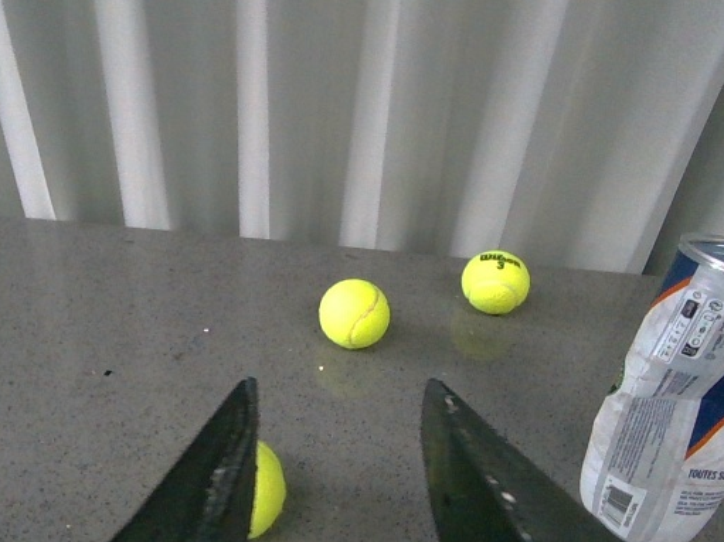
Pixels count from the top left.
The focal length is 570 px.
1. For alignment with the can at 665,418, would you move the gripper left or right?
Looks like right.
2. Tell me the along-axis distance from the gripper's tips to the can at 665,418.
Approximately 0.163 metres.
